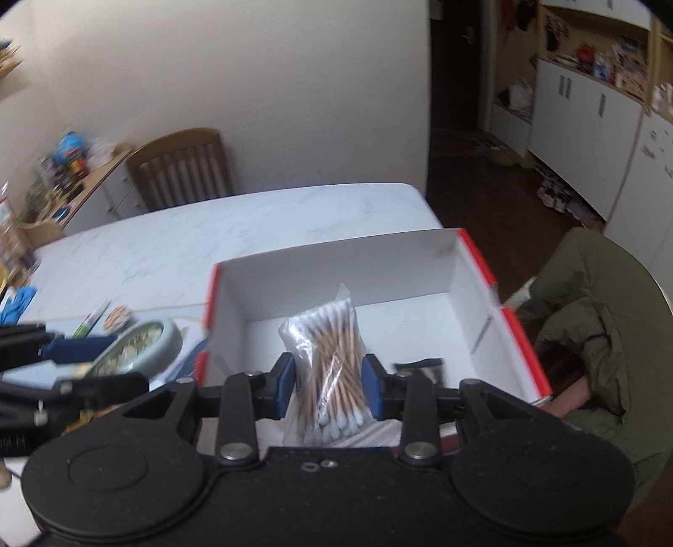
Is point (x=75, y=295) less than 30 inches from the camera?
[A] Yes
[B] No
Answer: A
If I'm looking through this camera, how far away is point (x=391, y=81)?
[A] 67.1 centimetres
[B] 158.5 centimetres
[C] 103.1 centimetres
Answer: C
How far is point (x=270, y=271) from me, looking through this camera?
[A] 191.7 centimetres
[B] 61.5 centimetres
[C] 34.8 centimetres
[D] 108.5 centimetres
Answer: C
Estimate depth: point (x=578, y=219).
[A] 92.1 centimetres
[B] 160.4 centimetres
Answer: B
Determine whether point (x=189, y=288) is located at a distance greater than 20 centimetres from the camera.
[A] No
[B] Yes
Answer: B
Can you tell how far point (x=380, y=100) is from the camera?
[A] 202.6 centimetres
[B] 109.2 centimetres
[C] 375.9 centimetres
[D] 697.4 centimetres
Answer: B
